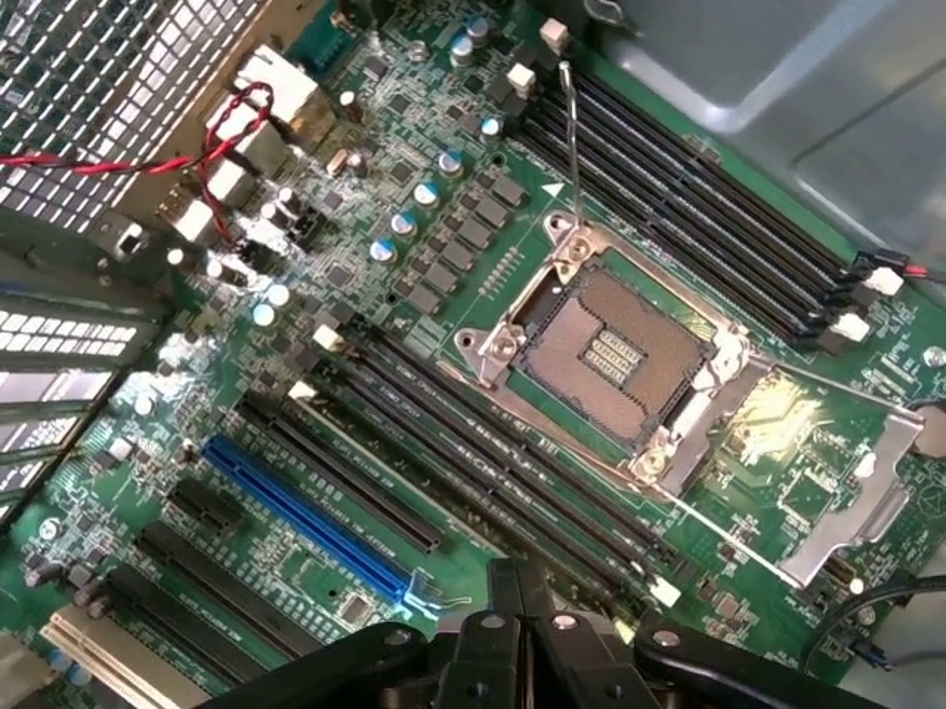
Prompt: i wonder if the socket at 620,356 is wider than 23mm
Write 1 for yes and 0 for no.
Response: 1

Prompt: What's the camera depth reading for the socket at 620,356? Roughly is fine. Use a full sentence.
Response: The camera sees the socket at 620,356 at a depth of 222mm.

